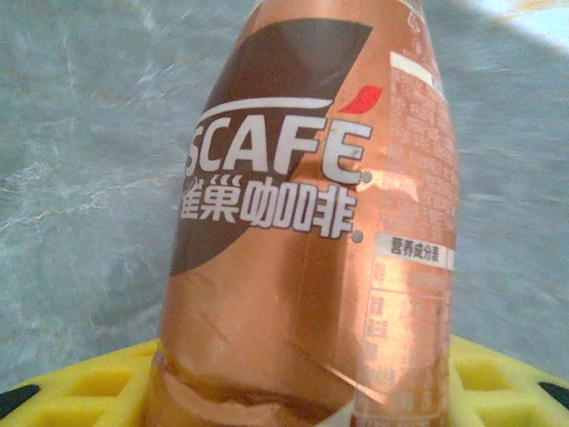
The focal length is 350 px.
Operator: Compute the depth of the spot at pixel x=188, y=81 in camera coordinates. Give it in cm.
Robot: About 20.7 cm from the camera.
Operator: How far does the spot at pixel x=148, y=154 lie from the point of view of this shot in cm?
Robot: The spot at pixel x=148, y=154 sits about 19.8 cm away.
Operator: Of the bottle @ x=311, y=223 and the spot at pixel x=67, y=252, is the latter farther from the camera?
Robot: Yes.
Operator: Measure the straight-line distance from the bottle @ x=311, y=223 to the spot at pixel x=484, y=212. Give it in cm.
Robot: That's roughly 27.7 cm.
